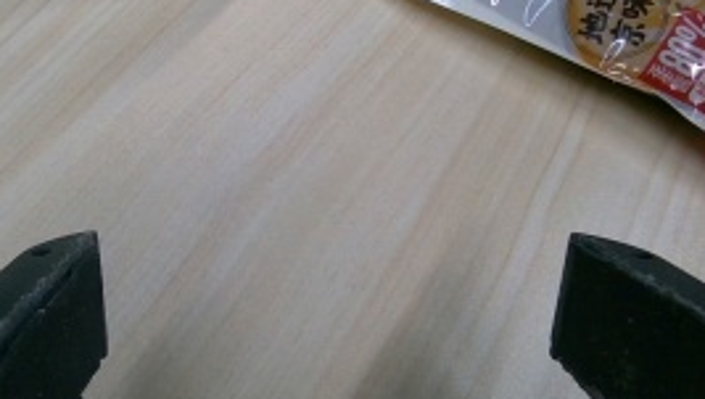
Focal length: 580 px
Pixel (555, 38) or pixel (447, 257): which one is farther away from the camera?
pixel (555, 38)
How far is pixel (341, 365) from where the picture was taken?
approx. 12 centimetres
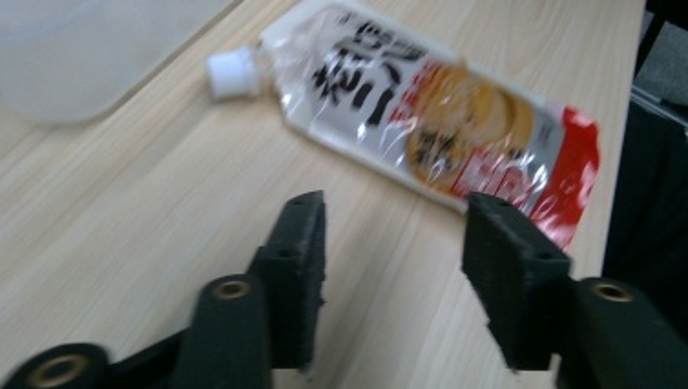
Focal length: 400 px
Pixel (300, 203) or pixel (382, 13): which one is farther away from the camera?
pixel (382, 13)
How far is pixel (300, 304) from where the picture was taken?
approx. 7 centimetres
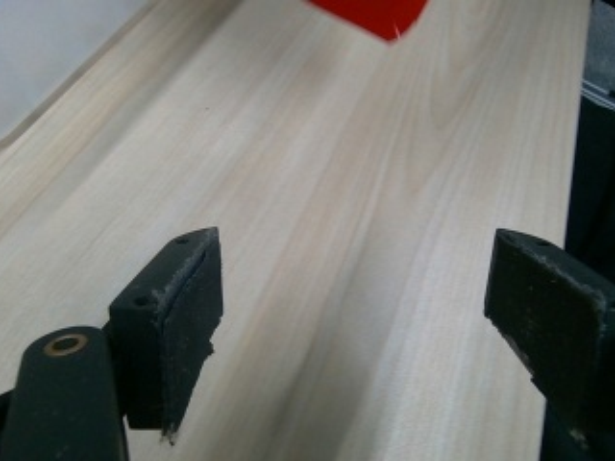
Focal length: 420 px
Pixel (116, 114) or pixel (0, 348): which one is farther away from the camera?
pixel (116, 114)
How far is pixel (229, 444) from where the picture was taken?
approx. 12 centimetres
